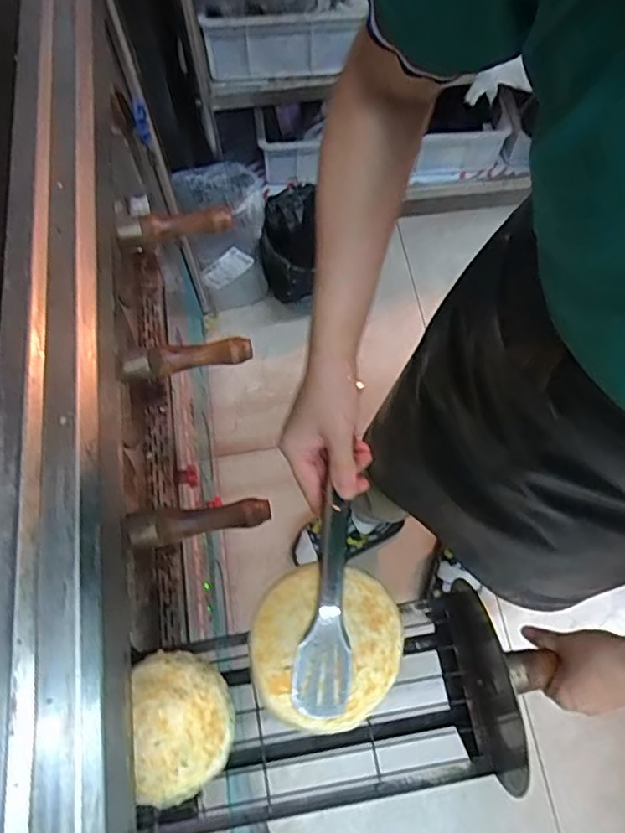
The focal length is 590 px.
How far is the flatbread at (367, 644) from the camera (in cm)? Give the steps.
Endpoints: (316, 564), (316, 734)
Actual span: about 12.8 cm
Span in the image = 734 - 564 = 170 px
Depth = focal length * actual span / span in the image = 590 * 12.8 / 170 = 44.4 cm
